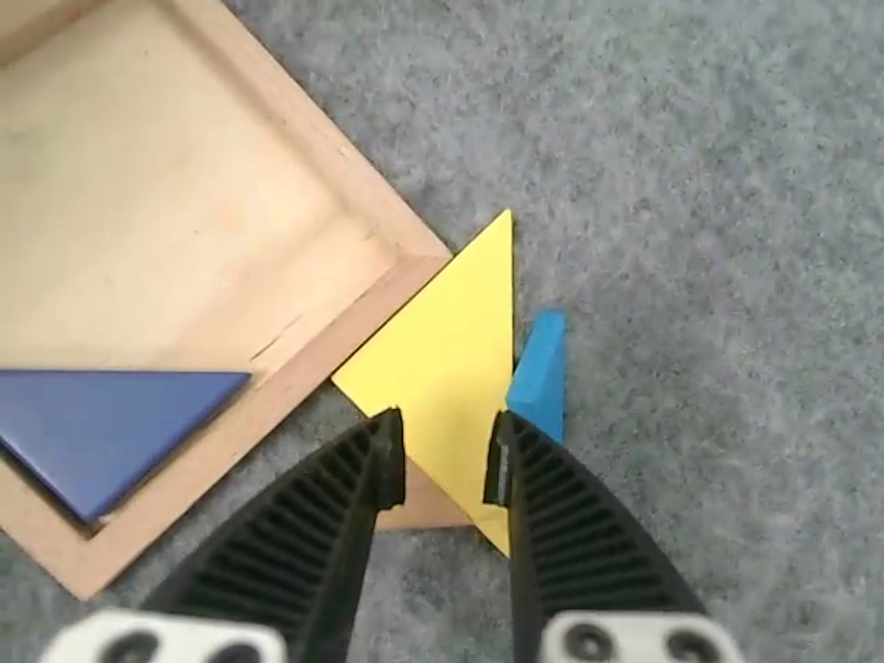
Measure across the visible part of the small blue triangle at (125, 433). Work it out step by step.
Physical size: about 2.8 cm
Opposite edges: (125, 372), (125, 493)
Apparent size = 493 - 372 = 121 px
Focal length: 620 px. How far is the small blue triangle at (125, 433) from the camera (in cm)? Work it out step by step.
Distance = focal length * physical size / apparent size = 620 * 2.8 / 121 = 14.3 cm
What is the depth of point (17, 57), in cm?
15.5
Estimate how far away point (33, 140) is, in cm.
15.5
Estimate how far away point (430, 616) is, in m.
0.17
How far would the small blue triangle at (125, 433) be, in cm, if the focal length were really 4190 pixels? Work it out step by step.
Distance = focal length * physical size / apparent size = 4190 * 2.8 / 121 = 97.0 cm
